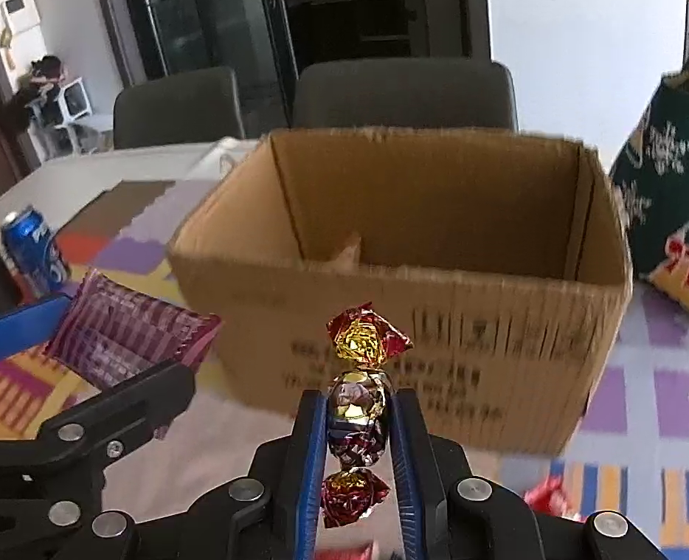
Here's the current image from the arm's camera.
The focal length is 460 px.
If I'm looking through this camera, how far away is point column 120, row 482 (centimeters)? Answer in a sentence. From the viewpoint of this photo, point column 120, row 482 is 28.7 centimeters away.
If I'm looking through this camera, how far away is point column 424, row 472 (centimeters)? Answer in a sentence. From the viewpoint of this photo, point column 424, row 472 is 8.9 centimeters away.
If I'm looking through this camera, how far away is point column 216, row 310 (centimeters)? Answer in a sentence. From the viewpoint of this photo, point column 216, row 310 is 25.0 centimeters away.
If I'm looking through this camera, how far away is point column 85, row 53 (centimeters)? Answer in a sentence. From the viewpoint of this photo, point column 85, row 53 is 170.3 centimeters away.
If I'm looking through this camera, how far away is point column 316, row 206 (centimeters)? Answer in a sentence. From the viewpoint of this photo, point column 316, row 206 is 36.3 centimeters away.
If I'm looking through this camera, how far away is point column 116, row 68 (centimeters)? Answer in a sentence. From the viewpoint of this photo, point column 116, row 68 is 171.6 centimeters away.
